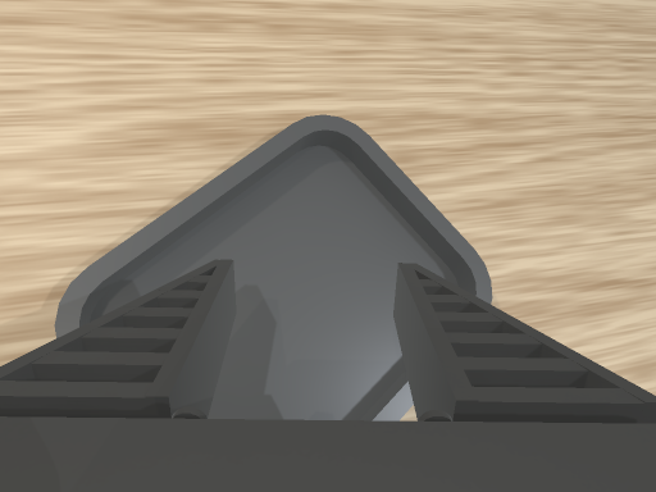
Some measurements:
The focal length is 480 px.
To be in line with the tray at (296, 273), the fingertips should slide 0.8 centimeters to the left.
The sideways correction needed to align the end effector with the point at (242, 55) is 3.3 centimeters to the left.
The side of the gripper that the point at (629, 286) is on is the right.
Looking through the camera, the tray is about 18.5 centimeters away.
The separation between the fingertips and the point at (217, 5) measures 15.7 centimeters.
